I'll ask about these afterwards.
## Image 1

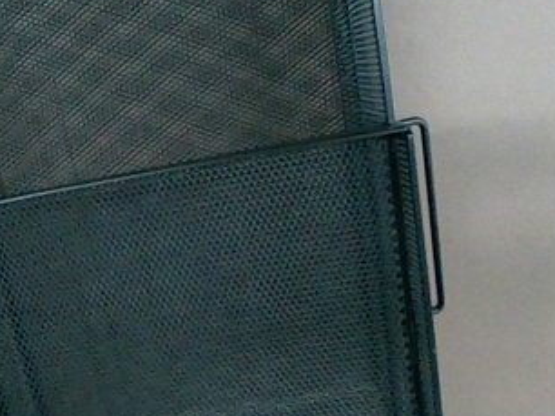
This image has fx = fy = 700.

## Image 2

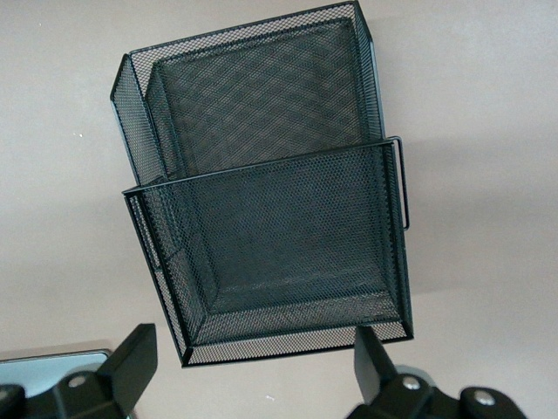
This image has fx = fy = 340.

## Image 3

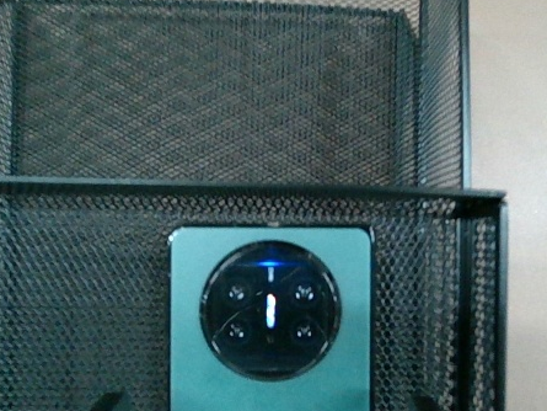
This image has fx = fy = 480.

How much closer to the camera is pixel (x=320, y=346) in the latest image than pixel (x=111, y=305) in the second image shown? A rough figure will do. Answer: 368 millimetres
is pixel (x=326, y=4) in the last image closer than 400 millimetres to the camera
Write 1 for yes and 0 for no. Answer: 1
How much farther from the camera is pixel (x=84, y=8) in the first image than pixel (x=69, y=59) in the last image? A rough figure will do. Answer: 111 millimetres
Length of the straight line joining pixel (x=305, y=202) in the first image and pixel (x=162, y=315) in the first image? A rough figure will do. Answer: About 119 millimetres
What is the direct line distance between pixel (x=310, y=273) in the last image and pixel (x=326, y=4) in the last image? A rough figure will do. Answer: About 218 millimetres
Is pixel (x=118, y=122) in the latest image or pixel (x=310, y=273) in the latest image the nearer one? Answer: Pixel (x=310, y=273) in the latest image
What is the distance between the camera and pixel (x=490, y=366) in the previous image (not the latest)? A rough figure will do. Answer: About 508 millimetres
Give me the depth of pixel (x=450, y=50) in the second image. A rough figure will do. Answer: About 396 millimetres
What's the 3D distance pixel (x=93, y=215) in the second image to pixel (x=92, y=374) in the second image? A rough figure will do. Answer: About 430 millimetres
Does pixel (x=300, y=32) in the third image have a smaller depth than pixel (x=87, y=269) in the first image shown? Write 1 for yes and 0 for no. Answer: 1
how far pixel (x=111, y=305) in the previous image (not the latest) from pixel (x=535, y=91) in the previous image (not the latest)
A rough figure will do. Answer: About 652 millimetres
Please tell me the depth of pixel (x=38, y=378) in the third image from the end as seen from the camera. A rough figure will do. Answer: About 457 millimetres
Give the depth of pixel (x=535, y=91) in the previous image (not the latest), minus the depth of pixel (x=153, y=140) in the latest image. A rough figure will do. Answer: 96 millimetres
